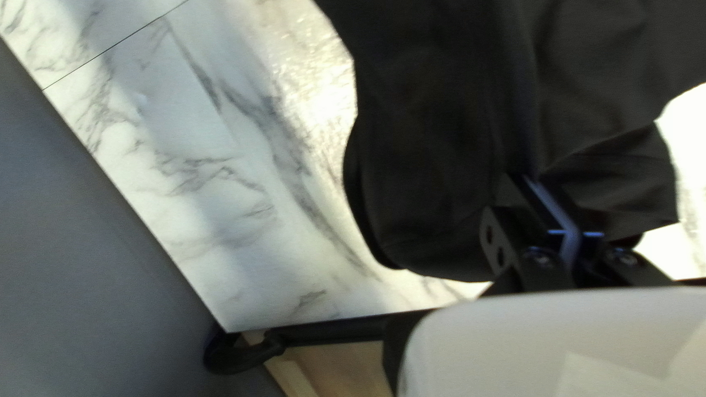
Estimate the distance from the camera to point 75,181. Answer in cm.
40.7 centimetres.
Could you tell me how far apart point 193,139 and point 565,63 really are in cm?
28.1 centimetres.
Please compare point 175,6 and point 28,192 and say which is nearer to the camera.
Point 175,6.
In this picture, how far from the camera is point 193,139 in cm?
35.5 centimetres.
Along the viewing direction, how far away is point 63,181 in cm?
39.8 centimetres.
In terms of distance to the camera, which is greater: point 91,179 or point 565,63?
Point 91,179.
